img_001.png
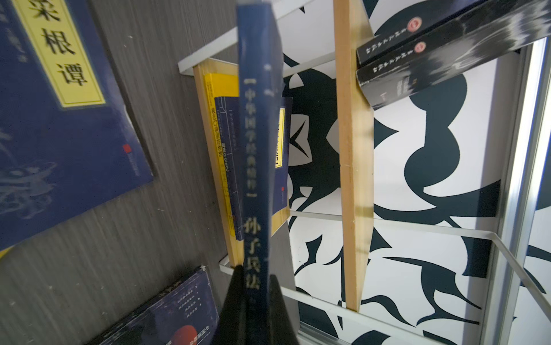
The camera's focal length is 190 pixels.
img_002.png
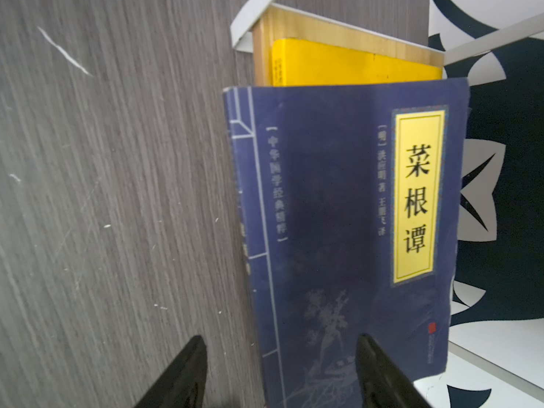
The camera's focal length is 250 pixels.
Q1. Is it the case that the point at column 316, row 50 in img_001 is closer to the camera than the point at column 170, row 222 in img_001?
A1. No.

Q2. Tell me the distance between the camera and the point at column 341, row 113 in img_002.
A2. About 11.6 centimeters.

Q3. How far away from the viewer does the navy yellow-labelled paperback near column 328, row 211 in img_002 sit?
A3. About 12.3 centimeters.

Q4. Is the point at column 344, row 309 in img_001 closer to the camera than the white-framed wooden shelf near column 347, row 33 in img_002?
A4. No.

